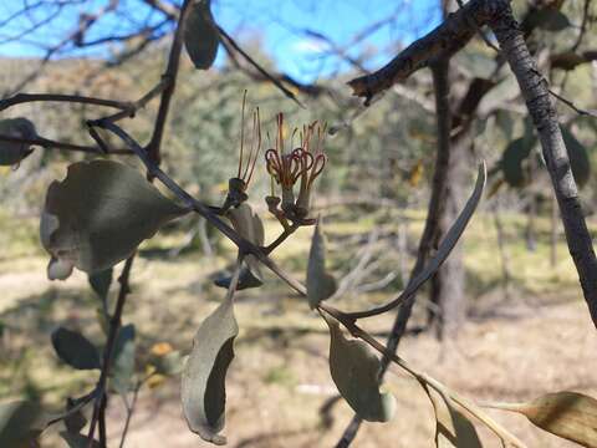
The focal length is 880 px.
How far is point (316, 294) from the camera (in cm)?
24.8
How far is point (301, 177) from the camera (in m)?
0.326
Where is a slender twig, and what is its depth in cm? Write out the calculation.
Location: (259, 67)
Edges: (218, 29), (304, 107)
Size in pixels = sqrt((304 - 218)^2 + (107 - 29)^2) = 116 px
Physical size: about 6.1 cm
Depth = focal length * physical size / size in pixels = 880 * 6.1 / 116 = 46.3 cm
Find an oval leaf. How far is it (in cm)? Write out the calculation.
Location: (100, 217)
Edges: (44, 245), (156, 189)
Size in pixels = sqrt((156 - 44)^2 + (245 - 189)^2) = 125 px
Physical size: about 4.1 cm
Depth = focal length * physical size / size in pixels = 880 * 4.1 / 125 = 28.9 cm
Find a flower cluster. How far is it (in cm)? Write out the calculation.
Location: (295, 172)
Edges: (286, 225), (304, 126)
Size in pixels = sqrt((304 - 286)^2 + (225 - 126)^2) = 101 px
Physical size: about 3.7 cm
Depth = focal length * physical size / size in pixels = 880 * 3.7 / 101 = 32.2 cm
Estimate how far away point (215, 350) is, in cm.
28.3
